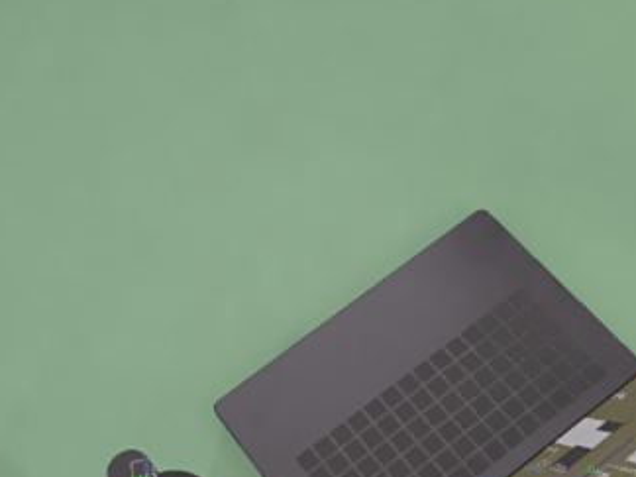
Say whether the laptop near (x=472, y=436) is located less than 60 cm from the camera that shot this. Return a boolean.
False
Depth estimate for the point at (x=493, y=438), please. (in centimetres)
99.4 cm, roughly.
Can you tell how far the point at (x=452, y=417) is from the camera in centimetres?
100.8 cm or so.
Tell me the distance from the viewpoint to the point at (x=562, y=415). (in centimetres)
Somewhere near 99.8 cm.
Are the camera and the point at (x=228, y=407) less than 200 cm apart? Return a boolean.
True
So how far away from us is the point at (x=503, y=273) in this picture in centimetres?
Maybe 107.0 cm.
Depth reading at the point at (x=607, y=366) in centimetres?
Close to 101.5 cm.
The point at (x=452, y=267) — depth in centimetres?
107.9 cm.
